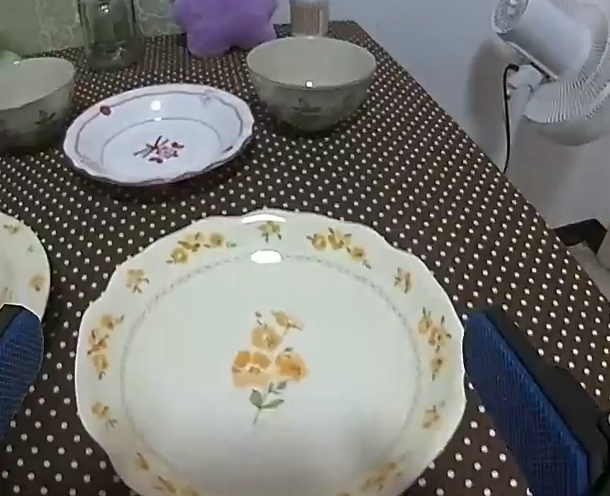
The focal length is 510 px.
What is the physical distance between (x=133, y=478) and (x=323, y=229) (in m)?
0.201

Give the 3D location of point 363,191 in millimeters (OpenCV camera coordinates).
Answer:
(50, -47, 428)

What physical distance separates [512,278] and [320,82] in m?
0.285

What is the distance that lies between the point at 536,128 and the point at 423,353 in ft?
2.119

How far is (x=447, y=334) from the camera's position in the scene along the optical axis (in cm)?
28.1

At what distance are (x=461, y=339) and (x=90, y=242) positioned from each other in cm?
27.5

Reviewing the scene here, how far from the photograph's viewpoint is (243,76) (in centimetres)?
59.2

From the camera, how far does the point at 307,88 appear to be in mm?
418

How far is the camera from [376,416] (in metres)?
0.266

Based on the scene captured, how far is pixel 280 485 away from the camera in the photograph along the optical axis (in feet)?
0.777

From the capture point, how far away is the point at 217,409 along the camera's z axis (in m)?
0.269

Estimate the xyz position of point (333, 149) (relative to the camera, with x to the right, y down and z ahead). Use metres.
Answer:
(0.028, -0.092, 0.473)

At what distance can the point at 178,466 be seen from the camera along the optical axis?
0.238 m

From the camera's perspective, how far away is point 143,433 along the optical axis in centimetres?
24.6

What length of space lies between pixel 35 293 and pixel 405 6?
0.741 m

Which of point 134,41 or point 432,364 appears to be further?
point 134,41

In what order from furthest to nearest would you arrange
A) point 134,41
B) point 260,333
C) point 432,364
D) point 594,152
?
point 594,152 → point 134,41 → point 260,333 → point 432,364

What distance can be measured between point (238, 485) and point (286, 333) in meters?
0.104

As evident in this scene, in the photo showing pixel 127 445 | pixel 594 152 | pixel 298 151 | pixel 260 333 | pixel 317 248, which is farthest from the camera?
pixel 594 152

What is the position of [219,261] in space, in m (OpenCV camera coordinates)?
(-0.057, 0.009, 0.336)

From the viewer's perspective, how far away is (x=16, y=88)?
0.465 meters

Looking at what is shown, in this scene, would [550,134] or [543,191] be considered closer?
[550,134]

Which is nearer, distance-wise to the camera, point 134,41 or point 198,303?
point 198,303
